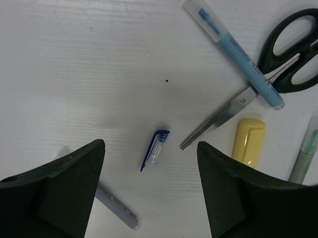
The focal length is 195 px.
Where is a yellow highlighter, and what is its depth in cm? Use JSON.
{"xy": [249, 141], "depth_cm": 17.8}
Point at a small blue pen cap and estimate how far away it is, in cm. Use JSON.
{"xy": [156, 147], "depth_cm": 18.6}
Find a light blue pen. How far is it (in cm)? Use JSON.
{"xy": [241, 52], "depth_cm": 14.8}
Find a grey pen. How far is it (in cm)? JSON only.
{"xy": [116, 210], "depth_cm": 20.3}
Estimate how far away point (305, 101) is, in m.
0.183
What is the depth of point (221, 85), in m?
0.170
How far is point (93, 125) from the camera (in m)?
0.173
